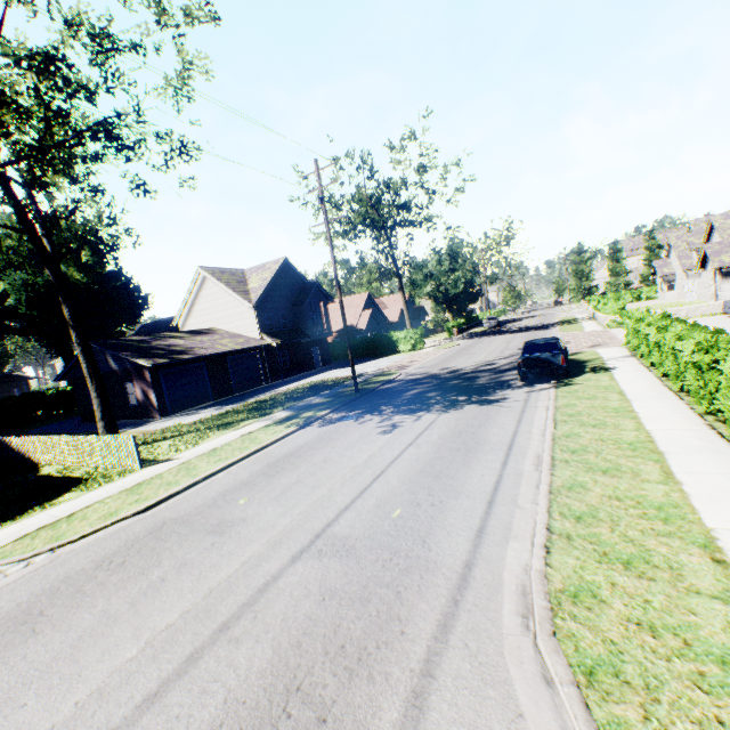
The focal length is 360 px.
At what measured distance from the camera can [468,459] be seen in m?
8.77

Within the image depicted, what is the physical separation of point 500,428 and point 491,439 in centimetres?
94

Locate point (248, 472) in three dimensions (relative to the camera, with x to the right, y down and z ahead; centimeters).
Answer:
(-337, 311, 1052)

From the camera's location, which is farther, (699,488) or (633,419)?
(633,419)

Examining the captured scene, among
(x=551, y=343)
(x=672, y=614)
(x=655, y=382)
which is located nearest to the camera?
(x=672, y=614)

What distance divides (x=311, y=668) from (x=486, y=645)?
1893mm

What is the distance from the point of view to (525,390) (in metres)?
14.3

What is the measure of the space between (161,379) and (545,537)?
24239mm

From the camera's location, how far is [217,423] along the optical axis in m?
18.2

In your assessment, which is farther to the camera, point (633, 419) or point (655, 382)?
point (655, 382)

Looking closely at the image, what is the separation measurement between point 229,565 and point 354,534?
214cm

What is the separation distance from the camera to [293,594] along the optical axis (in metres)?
5.16

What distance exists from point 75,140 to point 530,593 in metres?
22.3

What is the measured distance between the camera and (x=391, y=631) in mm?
4258

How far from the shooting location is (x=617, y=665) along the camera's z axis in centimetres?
336

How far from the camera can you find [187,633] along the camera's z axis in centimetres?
477

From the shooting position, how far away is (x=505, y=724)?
10.2 feet

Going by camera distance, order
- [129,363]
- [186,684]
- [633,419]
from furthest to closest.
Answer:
[129,363]
[633,419]
[186,684]

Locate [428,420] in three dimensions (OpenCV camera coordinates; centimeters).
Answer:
(217, 190, 1252)

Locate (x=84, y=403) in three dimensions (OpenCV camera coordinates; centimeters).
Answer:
(-2111, 288, 2752)

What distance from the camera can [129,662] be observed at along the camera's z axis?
448 cm

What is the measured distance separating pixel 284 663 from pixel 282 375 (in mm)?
28623
